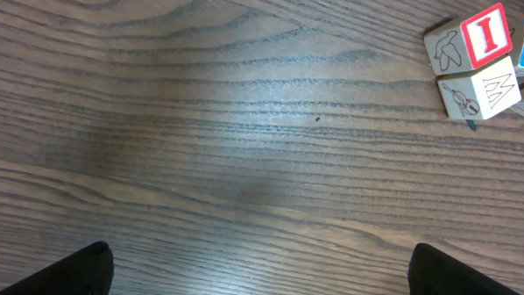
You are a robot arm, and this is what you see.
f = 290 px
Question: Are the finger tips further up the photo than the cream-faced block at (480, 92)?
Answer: No

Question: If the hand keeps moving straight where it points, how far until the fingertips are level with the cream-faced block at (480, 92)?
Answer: 107 millimetres

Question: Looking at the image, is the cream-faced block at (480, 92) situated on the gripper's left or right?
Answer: Right

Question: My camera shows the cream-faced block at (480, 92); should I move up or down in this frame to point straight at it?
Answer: Up

